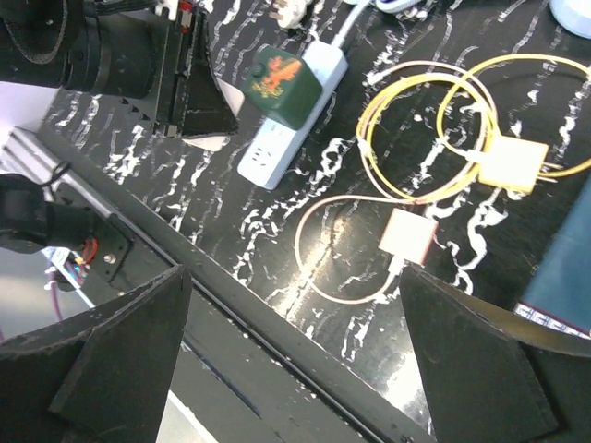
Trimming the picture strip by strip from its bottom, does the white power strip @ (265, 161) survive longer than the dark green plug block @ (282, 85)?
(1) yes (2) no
(2)
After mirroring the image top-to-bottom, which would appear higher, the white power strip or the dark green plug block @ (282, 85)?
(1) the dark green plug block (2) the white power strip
(2)
